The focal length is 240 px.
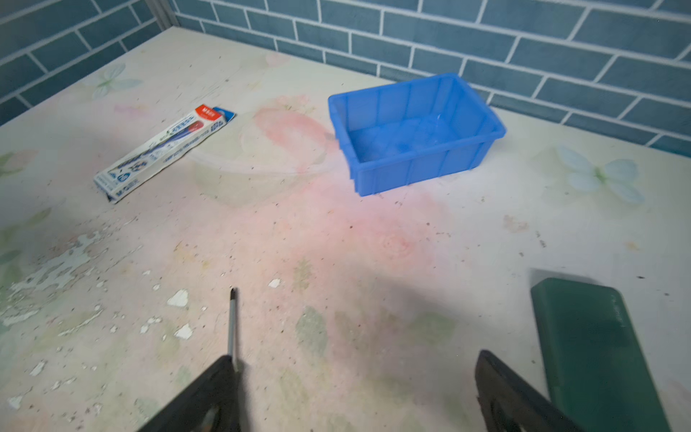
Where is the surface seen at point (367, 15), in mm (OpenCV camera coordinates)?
(40, -341, 432)

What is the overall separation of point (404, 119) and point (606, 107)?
1.040 feet

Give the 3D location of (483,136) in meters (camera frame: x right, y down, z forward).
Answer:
(0.170, -0.096, 0.300)

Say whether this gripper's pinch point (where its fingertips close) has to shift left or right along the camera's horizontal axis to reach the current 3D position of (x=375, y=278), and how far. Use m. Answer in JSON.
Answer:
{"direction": "right", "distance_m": 0.028}

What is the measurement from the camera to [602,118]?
0.394 meters

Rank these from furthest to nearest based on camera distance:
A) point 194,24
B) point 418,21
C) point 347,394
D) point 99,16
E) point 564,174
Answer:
point 194,24
point 99,16
point 418,21
point 564,174
point 347,394

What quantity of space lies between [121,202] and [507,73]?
614 millimetres

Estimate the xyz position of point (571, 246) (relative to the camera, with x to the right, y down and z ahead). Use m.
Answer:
(0.273, 0.030, 0.292)

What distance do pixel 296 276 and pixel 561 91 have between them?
493mm

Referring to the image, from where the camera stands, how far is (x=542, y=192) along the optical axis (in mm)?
332

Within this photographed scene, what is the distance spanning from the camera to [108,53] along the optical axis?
0.540 m

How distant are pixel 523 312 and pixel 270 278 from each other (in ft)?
0.896

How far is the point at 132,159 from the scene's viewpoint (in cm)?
34.9

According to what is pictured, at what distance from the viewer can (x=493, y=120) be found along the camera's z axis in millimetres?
309

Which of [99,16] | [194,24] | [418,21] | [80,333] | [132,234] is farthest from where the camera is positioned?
[194,24]

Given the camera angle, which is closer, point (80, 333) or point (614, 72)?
point (80, 333)

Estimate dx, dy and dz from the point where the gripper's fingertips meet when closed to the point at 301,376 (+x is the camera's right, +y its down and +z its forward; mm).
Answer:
(-46, 84, 129)

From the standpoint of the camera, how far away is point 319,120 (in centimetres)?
41.6

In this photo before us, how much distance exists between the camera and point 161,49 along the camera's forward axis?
0.554 m

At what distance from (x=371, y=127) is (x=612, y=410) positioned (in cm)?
38.5

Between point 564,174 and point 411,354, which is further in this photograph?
point 564,174

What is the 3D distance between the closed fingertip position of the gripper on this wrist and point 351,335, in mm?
158

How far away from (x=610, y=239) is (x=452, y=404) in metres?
0.277

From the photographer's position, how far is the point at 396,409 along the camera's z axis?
21.2cm

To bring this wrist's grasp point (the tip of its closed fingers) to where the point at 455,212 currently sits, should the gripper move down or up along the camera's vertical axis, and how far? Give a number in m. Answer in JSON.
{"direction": "up", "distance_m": 0.060}

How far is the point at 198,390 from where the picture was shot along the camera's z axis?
7.5 cm

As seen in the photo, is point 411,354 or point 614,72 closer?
point 411,354
